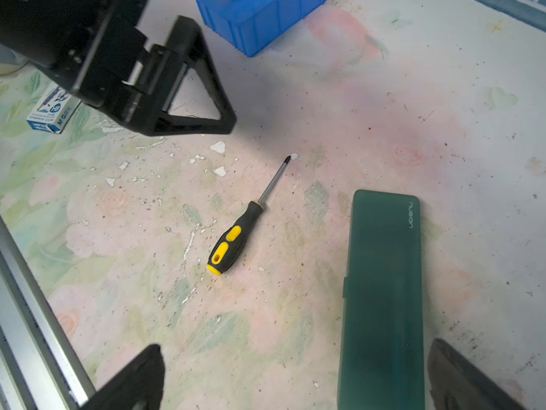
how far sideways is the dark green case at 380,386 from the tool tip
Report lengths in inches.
Right 2.9 inches.
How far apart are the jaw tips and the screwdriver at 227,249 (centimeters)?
19.4 centimeters.
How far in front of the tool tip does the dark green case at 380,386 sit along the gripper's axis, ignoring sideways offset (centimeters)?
6.9 centimeters.
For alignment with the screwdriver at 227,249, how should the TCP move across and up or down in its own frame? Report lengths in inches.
Left 2.6 inches, down 3.3 inches.
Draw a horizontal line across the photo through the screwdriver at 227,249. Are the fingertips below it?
Yes.
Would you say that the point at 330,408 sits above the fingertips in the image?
No.
